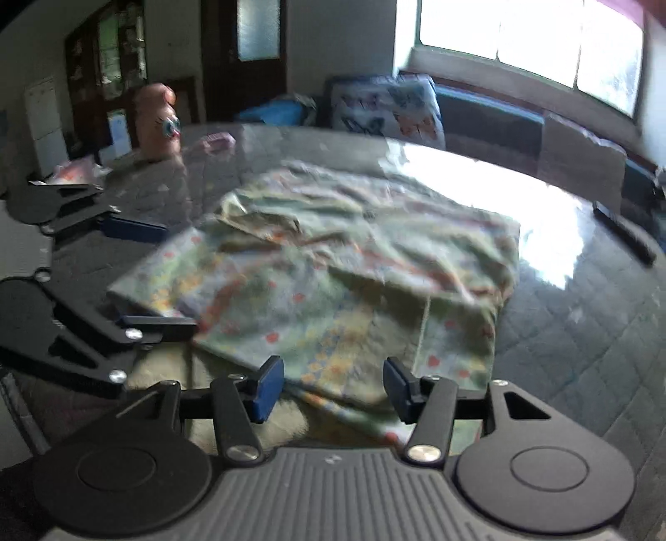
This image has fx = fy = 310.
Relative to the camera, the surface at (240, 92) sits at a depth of 218.8 cm.
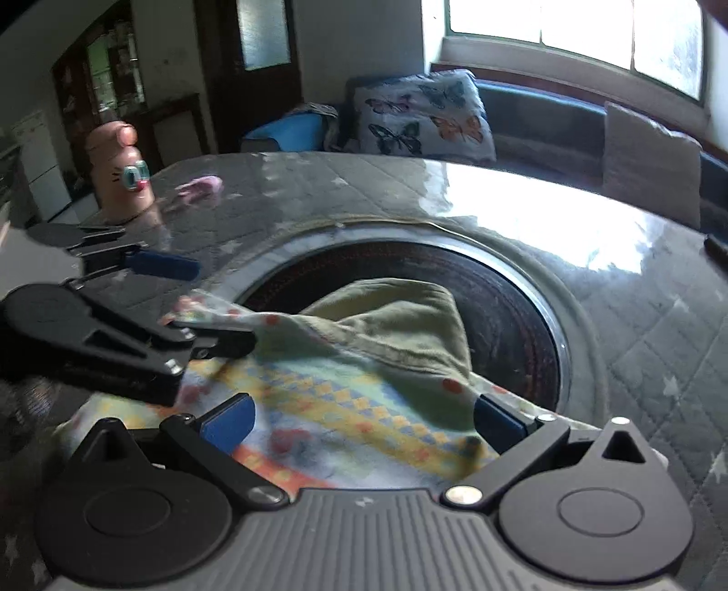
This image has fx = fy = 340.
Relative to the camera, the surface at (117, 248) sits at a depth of 16.8 cm.
